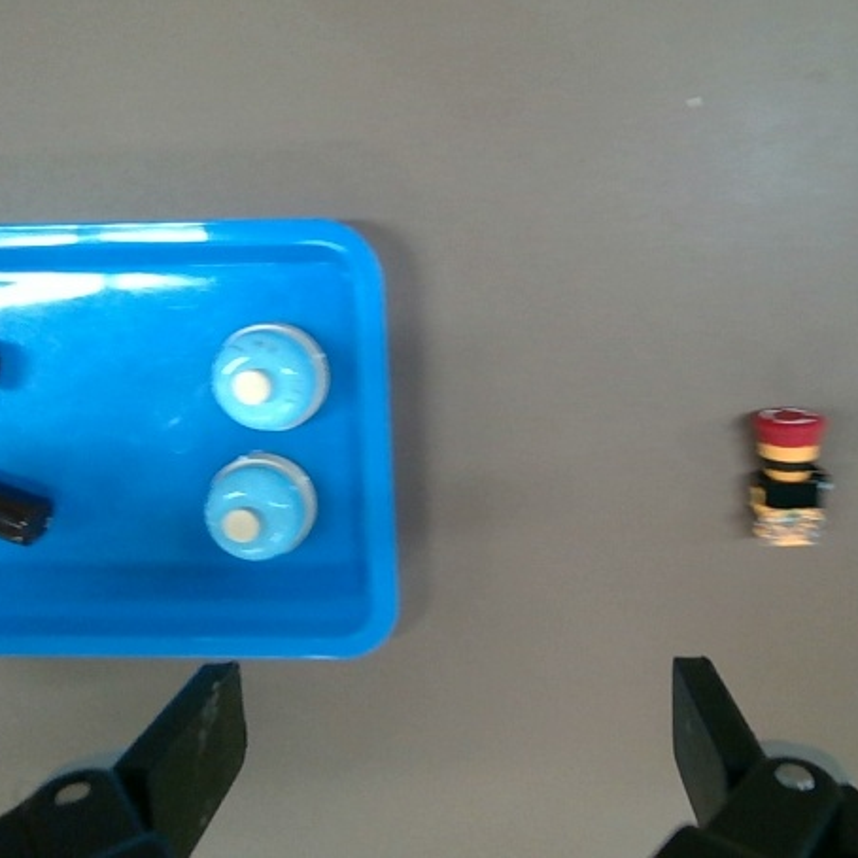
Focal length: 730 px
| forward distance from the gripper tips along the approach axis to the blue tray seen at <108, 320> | 0.29 meters |
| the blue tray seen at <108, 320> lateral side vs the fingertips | Left |
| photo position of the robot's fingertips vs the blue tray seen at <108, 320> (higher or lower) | Lower |
